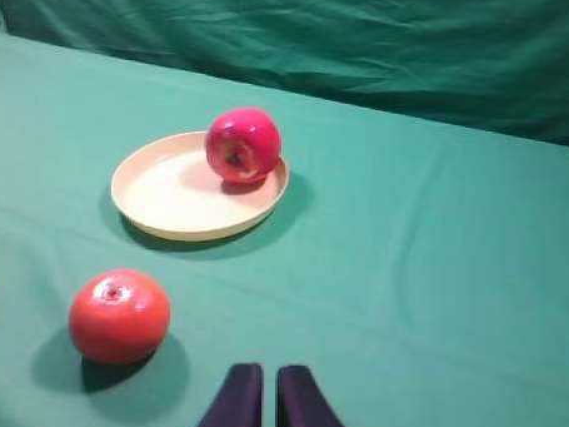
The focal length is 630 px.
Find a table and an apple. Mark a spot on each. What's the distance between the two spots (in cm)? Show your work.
Table: at (490, 269), depth ≈ 56.7 cm
Apple: at (241, 143), depth ≈ 62.2 cm
Offset across the image ≈ 25.7 cm
Depth offset = 62.2 − 56.7 = 5.5 cm
Distance = √(offset across the image² + depth offset²) = √(25.7² + 5.5²) = 26.3 cm
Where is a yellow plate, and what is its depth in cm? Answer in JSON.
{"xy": [165, 203], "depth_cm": 65.2}
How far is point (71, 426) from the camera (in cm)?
44.8
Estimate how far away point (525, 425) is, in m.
0.45
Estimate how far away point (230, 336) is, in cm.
50.6
